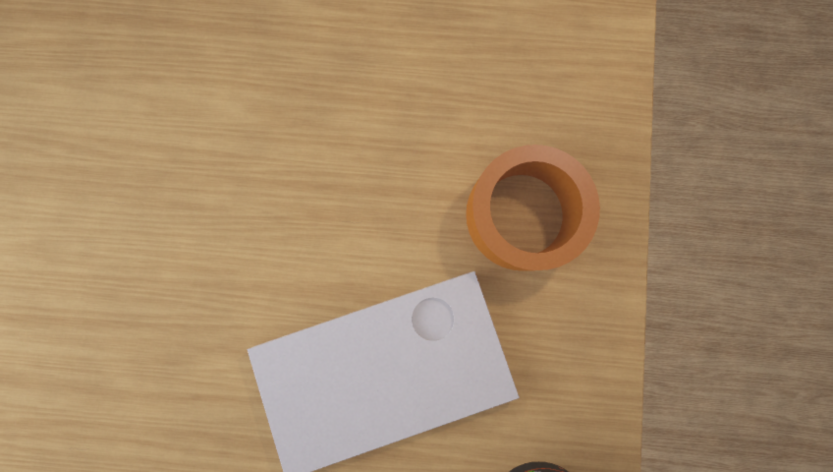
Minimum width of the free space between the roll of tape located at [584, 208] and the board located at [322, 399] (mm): 18
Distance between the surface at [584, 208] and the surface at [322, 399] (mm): 273
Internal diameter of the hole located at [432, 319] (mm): 37
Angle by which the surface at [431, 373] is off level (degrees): 0
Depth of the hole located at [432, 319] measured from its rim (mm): 4
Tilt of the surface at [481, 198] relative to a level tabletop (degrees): 0
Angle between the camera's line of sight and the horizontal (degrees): 85
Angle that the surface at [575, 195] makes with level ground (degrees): 89
